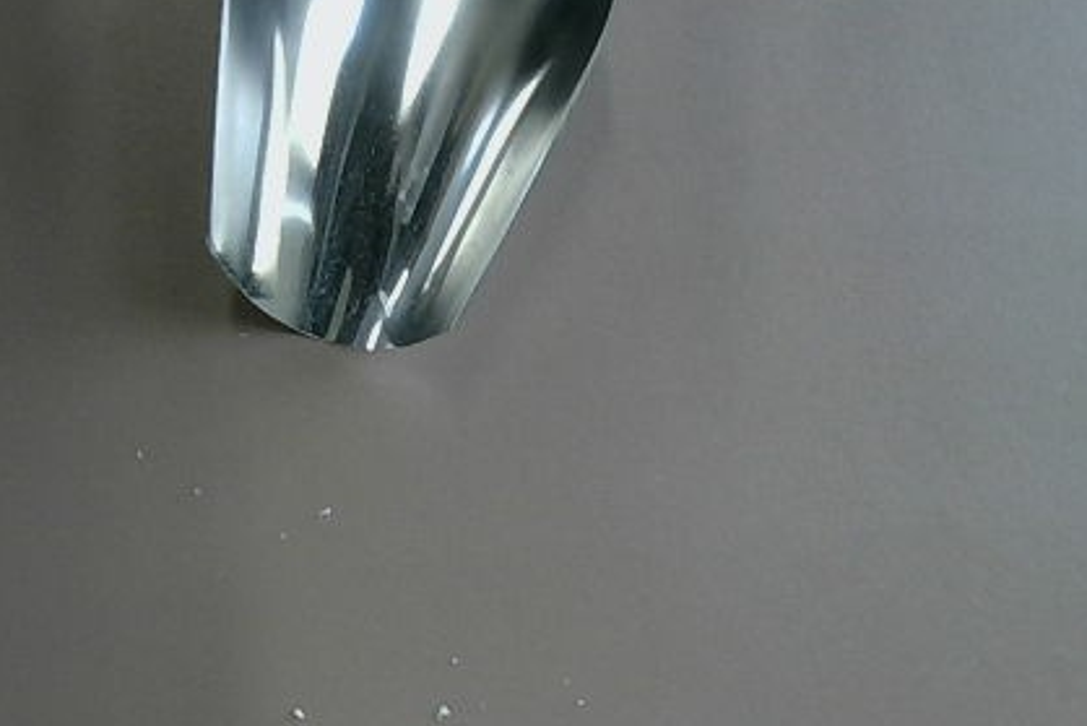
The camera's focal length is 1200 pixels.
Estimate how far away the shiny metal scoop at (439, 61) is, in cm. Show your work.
Actual size ~ 9.2 cm
Opposite edges: (224, 43), (582, 74)
Apparent size = sqrt((582 - 224)**2 + (74 - 43)**2) = 359 px
Depth = focal length * actual size / apparent size = 1200 * 9.2 / 359 = 30.8 cm
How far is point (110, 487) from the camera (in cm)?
32.9
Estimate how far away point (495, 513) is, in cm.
33.2
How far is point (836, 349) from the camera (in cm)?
33.6
